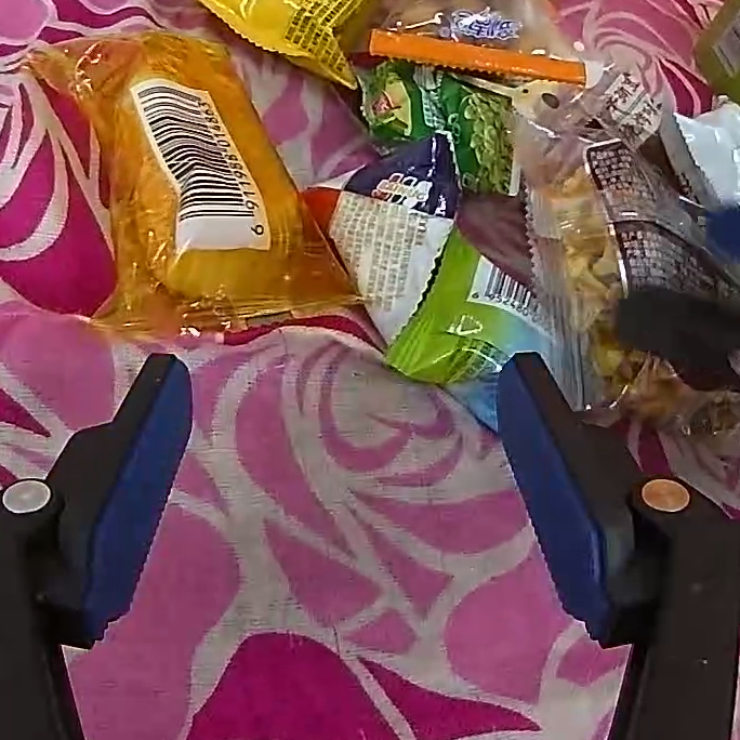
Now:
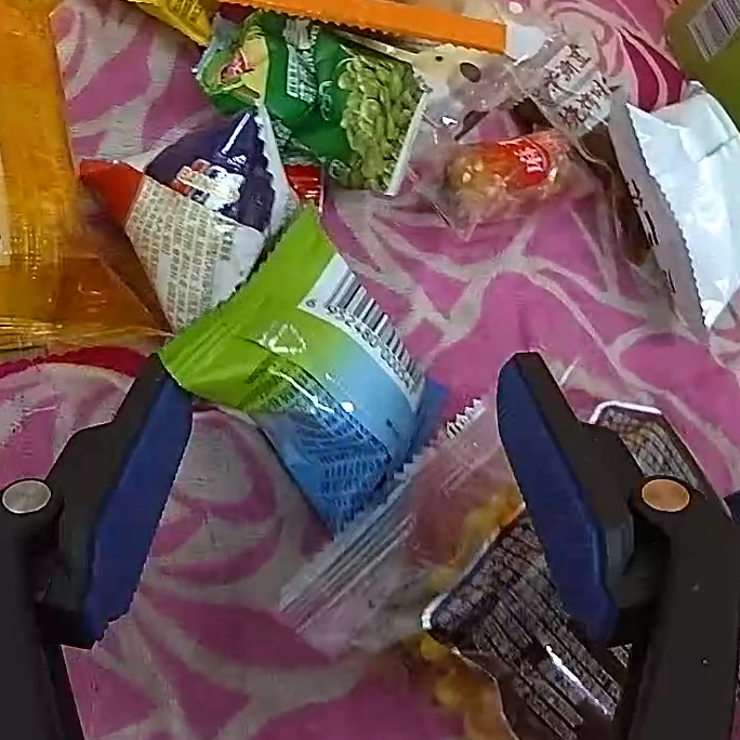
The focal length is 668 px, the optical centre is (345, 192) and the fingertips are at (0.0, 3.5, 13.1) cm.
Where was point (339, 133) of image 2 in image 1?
[469, 152]
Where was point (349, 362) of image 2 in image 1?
[515, 330]
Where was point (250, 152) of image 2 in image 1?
[436, 163]
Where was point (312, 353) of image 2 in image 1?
[488, 330]
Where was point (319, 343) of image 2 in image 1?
[492, 322]
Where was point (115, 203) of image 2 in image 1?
[319, 214]
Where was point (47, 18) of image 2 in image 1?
[235, 70]
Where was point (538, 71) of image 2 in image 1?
[600, 97]
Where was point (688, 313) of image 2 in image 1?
[737, 280]
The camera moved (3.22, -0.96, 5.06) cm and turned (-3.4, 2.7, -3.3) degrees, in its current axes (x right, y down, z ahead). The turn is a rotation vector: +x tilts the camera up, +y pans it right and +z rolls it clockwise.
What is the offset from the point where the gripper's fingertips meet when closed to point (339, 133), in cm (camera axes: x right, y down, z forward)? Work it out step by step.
In image 1: (469, 152)
Lens distortion: small
With the camera's turn undone = (469, 152) rotated by (3.4, -2.7, 3.3) degrees = (440, 119)
Disparity in x = 440 - 339 = 101 px
Pixels from centre = 440 - 345 = 95 px
Depth = (focal length * move right - pixels from centre * move ahead) / disparity = (668 * 3.22 - 95 * 5.06) / 101 = (2150.96 - 480.7) / 101 = 1670.26 / 101 = 16.5 cm
Right of the camera = (x - centre x) * depth / focal length = (339 - 345) * 16.5 / 668 = -0.1 cm
Down from the camera = (y - centre y) * depth / focal length = (133 - 192) * 16.5 / 668 = -1.5 cm
From the fingertips = (right, down, depth) - fingertips = (-0.1, -1.5, 16.5) - (0.0, 3.5, 13.1) = (-0.1, -5.0, 3.4) cm
Between the fingers? no
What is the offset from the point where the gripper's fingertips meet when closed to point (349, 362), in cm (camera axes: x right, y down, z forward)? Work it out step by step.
In image 1: (515, 330)
Lens distortion: small
With the camera's turn undone = (515, 330) rotated by (3.4, -2.7, 3.3) degrees = (473, 296)
Disparity in x = 473 - 349 = 124 px
Pixels from centre = 473 - 345 = 128 px
Depth = (focal length * move right - pixels from centre * move ahead) / disparity = (668 * 3.22 - 128 * 5.06) / 124 = (2150.96 - 647.68) / 124 = 1503.28 / 124 = 12.1 cm
Right of the camera = (x - centre x) * depth / focal length = (349 - 345) * 12.1 / 668 = 0.1 cm
Down from the camera = (y - centre y) * depth / focal length = (362 - 192) * 12.1 / 668 = 3.1 cm
From the fingertips = (right, down, depth) - fingertips = (0.1, 3.1, 12.1) - (0.0, 3.5, 13.1) = (0.1, -0.4, -1.0) cm
Between the fingers? yes
